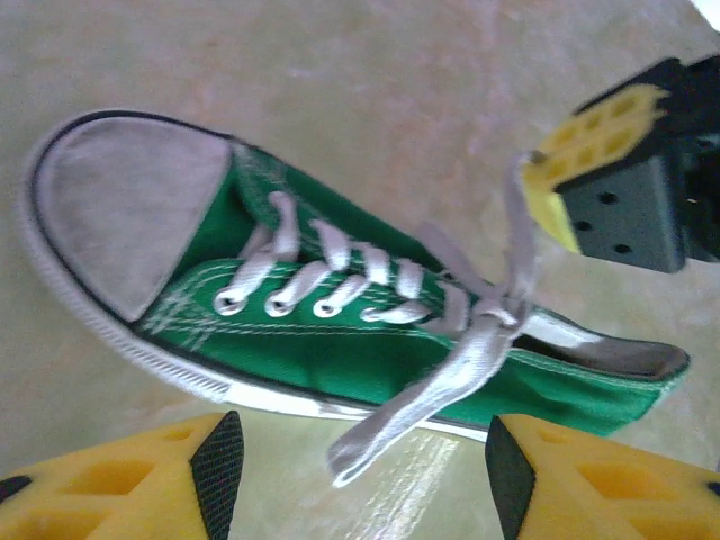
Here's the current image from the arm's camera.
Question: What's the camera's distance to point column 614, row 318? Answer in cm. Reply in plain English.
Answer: The z-distance from the camera to point column 614, row 318 is 27.0 centimeters.

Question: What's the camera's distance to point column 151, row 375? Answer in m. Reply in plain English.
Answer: Point column 151, row 375 appears at a camera distance of 0.160 meters.

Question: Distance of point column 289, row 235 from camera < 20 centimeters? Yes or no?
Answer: Yes

